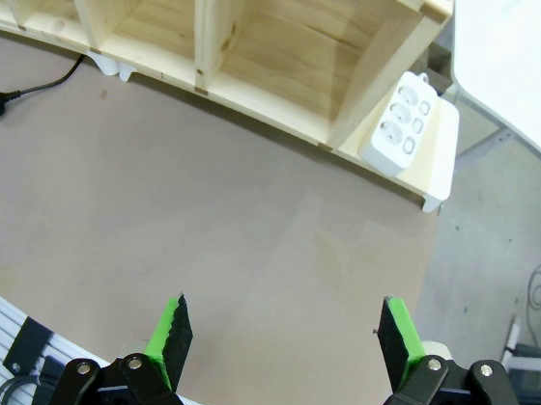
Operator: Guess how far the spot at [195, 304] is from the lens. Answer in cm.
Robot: approximately 45.2 centimeters
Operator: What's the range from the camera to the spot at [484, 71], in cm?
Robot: approximately 71.4 centimeters
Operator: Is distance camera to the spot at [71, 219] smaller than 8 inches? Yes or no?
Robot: no
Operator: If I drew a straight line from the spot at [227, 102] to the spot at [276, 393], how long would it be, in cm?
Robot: approximately 41.5 centimeters
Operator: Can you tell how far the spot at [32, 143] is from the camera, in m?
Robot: approximately 0.464 meters
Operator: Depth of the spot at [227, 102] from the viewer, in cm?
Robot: approximately 47.6 centimeters
